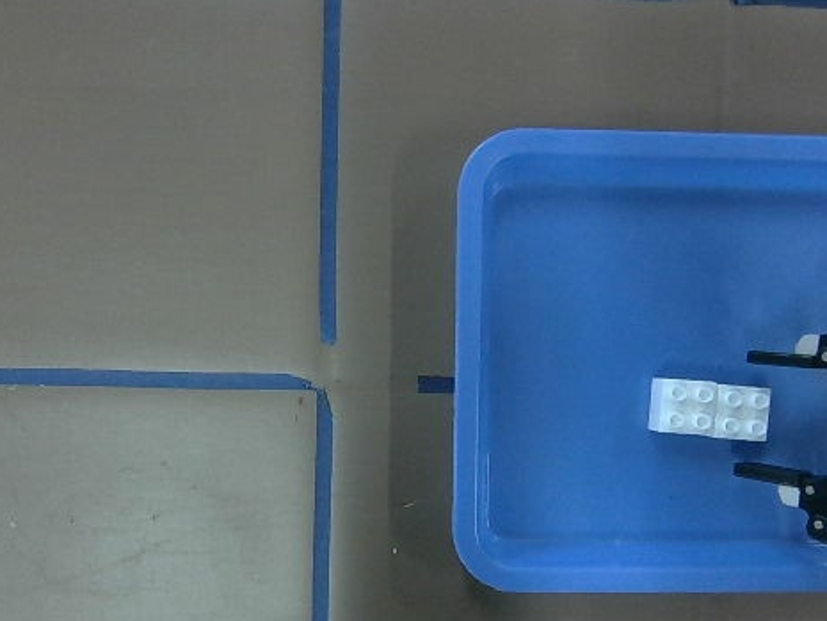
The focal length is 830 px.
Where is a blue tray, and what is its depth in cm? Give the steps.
Position in the image: (625, 258)
Edges: (698, 134), (698, 589)
Size in pixels = 589 - 134 = 455 px
Actual size ≈ 25.7 cm
Distance from the camera = focal length · actual size / size in pixels = 830 · 25.7 / 455 = 46.9 cm
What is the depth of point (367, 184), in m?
0.482
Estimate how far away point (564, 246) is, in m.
0.490
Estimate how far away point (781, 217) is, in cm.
49.3
